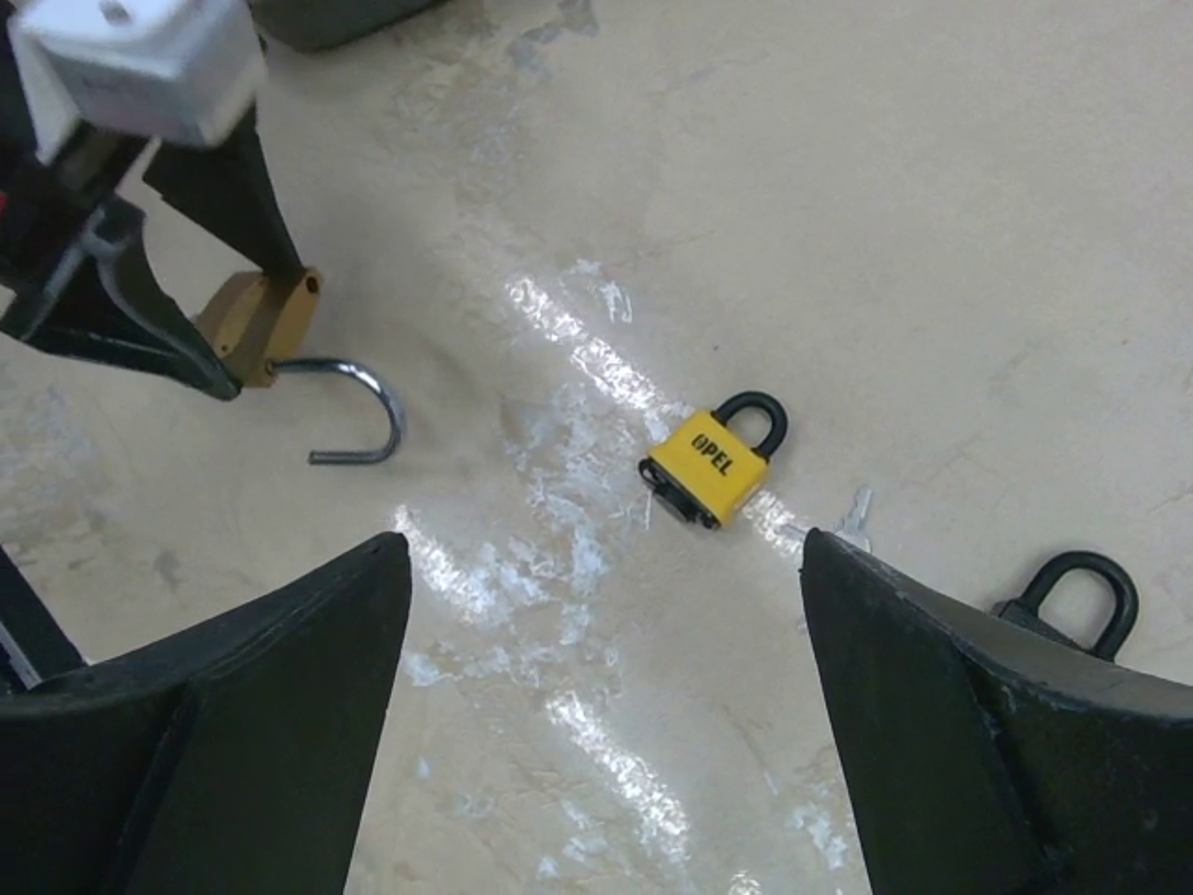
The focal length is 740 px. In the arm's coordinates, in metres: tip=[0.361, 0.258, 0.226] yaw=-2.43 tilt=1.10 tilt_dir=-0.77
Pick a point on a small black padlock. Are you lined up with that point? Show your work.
Small black padlock: pixel (1115, 577)
Spot straight below the gripper: (686, 589)
Gap right in the picture ≈ 0.182 m
Gap up in the picture ≈ 0.003 m
Picture right, in the arm's axes = (cos(yaw), sin(yaw)) = (cos(-2.43), sin(-2.43)) = (-0.757, -0.653)
Picture up, in the arm's axes = (-sin(yaw), cos(yaw)) = (0.653, -0.757)
Move = gap right × picture right + gap up × picture up = 0.182 × (-0.757, -0.653) + 0.003 × (0.653, -0.757) = (-0.136, -0.121) m
Target = tip + move = (0.361, 0.258) + (-0.136, -0.121) = (0.225, 0.137) m
Distance to move = √((-0.136)² + (-0.121)²) = 0.182 m
Lined up (within 0.02 m)? 0.182 ≥ 0.02, so no
